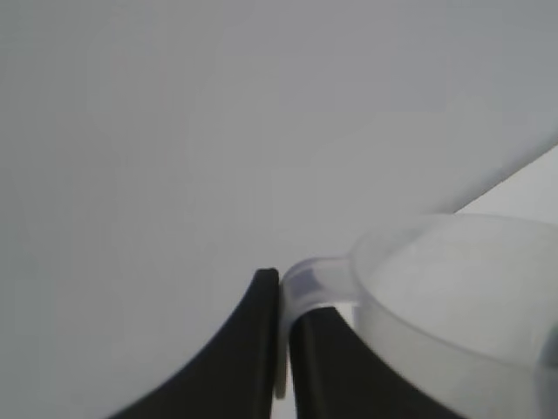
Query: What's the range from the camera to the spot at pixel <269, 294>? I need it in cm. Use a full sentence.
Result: Measured from the camera, the spot at pixel <269, 294> is 10.4cm away.
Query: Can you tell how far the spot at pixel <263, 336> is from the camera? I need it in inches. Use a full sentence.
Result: The spot at pixel <263, 336> has a depth from the camera of 3.4in.
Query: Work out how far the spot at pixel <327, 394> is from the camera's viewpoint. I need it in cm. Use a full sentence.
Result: Relative to the camera, the spot at pixel <327, 394> sits at a depth of 6.7cm.
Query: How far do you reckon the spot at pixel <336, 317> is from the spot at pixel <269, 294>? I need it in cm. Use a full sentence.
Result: As the crow flies, the spot at pixel <336, 317> to the spot at pixel <269, 294> is 1.8cm.
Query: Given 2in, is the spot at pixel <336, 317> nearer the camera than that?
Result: no
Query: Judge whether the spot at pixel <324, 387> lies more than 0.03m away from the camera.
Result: yes
